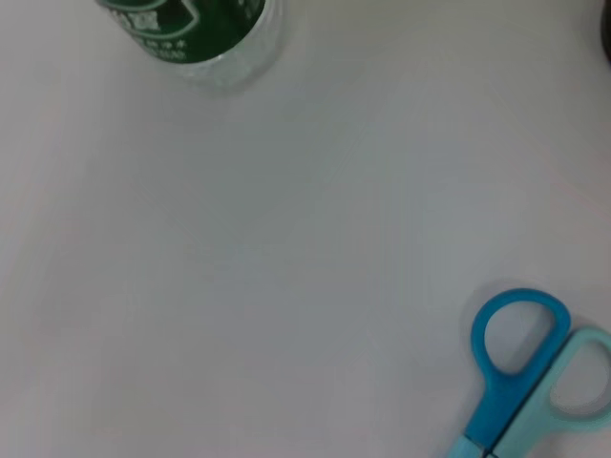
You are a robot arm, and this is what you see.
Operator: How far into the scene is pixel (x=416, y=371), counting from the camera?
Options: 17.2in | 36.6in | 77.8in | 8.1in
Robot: 8.1in
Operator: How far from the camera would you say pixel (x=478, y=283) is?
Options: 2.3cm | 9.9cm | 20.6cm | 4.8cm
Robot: 20.6cm
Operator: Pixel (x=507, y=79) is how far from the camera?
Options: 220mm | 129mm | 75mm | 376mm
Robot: 220mm
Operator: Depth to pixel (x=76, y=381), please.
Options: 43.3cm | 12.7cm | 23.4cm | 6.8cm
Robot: 23.4cm
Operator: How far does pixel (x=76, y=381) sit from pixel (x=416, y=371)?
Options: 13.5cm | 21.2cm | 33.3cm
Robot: 13.5cm
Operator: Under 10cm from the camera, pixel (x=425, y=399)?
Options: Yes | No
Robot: No
